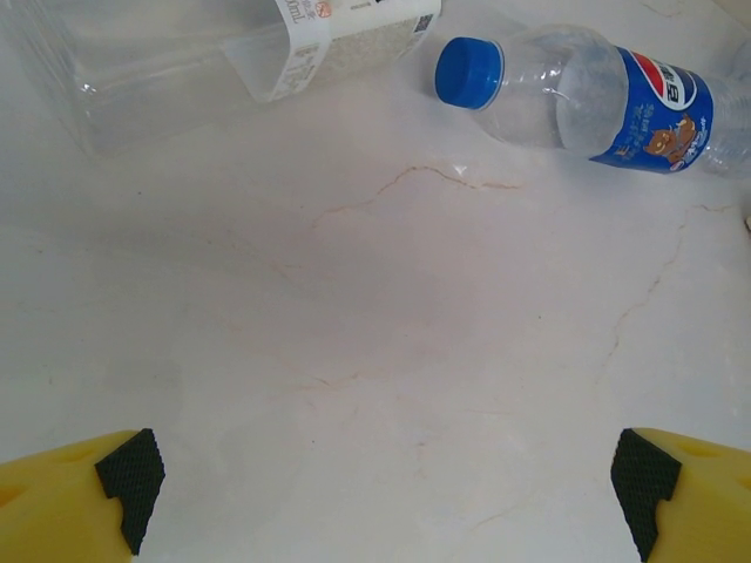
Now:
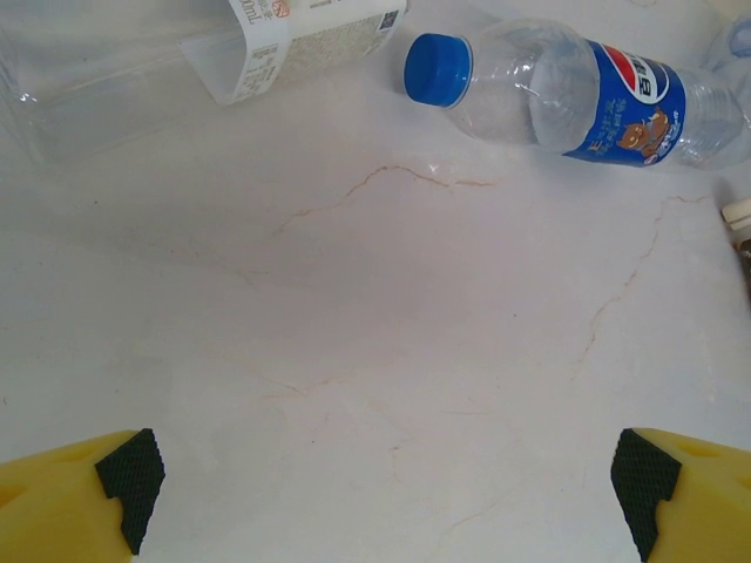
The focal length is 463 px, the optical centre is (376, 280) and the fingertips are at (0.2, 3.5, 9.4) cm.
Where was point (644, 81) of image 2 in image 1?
[672, 87]
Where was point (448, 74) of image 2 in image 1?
[480, 77]
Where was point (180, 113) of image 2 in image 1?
[220, 109]
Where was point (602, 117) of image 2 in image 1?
[630, 123]
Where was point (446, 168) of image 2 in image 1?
[473, 170]
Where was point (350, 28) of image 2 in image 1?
[386, 30]
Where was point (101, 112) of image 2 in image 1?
[148, 105]
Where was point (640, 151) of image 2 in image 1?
[666, 157]
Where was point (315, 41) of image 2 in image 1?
[353, 42]
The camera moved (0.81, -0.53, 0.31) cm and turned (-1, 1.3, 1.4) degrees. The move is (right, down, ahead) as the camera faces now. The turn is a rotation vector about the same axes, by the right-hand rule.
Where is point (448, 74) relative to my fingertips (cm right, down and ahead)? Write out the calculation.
In image 1: (480, 77)
Lens distortion: small
Corrected for the turn = (480, 77) rotated by (1, -1.3, -1.4) degrees = (465, 66)
Disparity in x = 465 − 448 = 17 px
Pixels from centre = 465 − 376 = 89 px
Depth = (focal length × move right − pixels from centre × move ahead) ÷ disparity = (463 × 0.81 − 89 × 0.31) ÷ 17 = (375.03 − 27.59) ÷ 17 = 347.44 ÷ 17 = 20.4 cm
Right of the camera = (x − centre x) × depth ÷ focal length = (448 − 376) × 20.4 ÷ 463 = 3.2 cm
Down from the camera = (y − centre y) × depth ÷ focal length = (74 − 280) × 20.4 ÷ 463 = -9.1 cm
Offset = (right, down, depth) − fingertips = (3.2, -9.1, 20.4) − (0.2, 3.5, 9.4) = (3.0, -12.6, 11.0) cm
Would closing now pinch that exact spot? no
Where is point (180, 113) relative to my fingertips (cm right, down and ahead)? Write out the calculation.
In image 1: (220, 109)
Lens distortion: small
Corrected for the turn = (220, 109) rotated by (1, -1.3, -1.4) degrees = (203, 102)
Disparity in x = 203 − 180 = 23 px
Pixels from centre = 203 − 376 = -173 px
Depth = (focal length × move right − pixels from centre × move ahead) ÷ disparity = (463 × 0.81 − (-173) × 0.31) ÷ 23 = (375.03 − (-53.63)) ÷ 23 = 428.66 ÷ 23 = 18.6 cm
Right of the camera = (x − centre x) × depth ÷ focal length = (180 − 376) × 18.6 ÷ 463 = -7.9 cm
Down from the camera = (y − centre y) × depth ÷ focal length = (113 − 280) × 18.6 ÷ 463 = -6.7 cm
Offset = (right, down, depth) − fingertips = (-7.9, -6.7, 18.6) − (0.2, 3.5, 9.4) = (-8.1, -10.2, 9.2) cm
Would closing now pinch that exact spot? no
